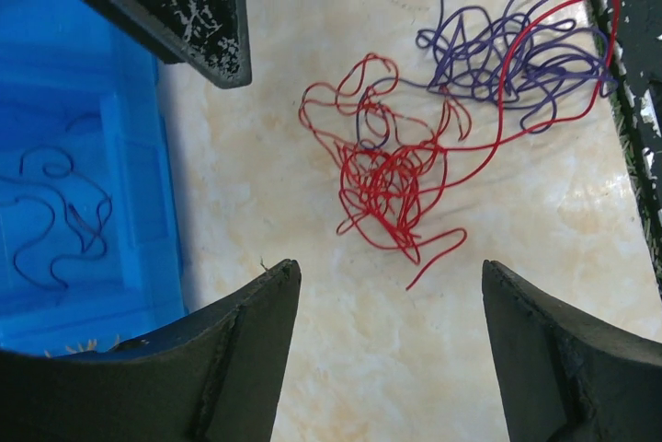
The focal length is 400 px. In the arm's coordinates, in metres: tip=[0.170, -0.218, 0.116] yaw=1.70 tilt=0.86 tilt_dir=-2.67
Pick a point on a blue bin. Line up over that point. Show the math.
Blue bin: pixel (86, 248)
Where the gripper would land: (452, 241)
Gap right in the image ≈ -0.313 m
Gap up in the image ≈ -0.018 m
Image right, in the arm's axes = (cos(yaw), sin(yaw)) = (cos(1.70), sin(1.70)) = (-0.129, 0.992)
Image up, in the arm's axes = (-sin(yaw), cos(yaw)) = (-0.992, -0.129)
Move = gap right × image right + gap up × image up = -0.313 × (-0.129, 0.992) + (-0.018) × (-0.992, -0.129) = (0.058, -0.308) m
Goal = tip + move = (0.170, -0.218) + (0.058, -0.308) = (0.228, -0.526) m
Distance to move = √(0.058² + (-0.308)²) = 0.313 m
Lined up to begin with (within 0.02 m)? 0.313 ≥ 0.02, so no
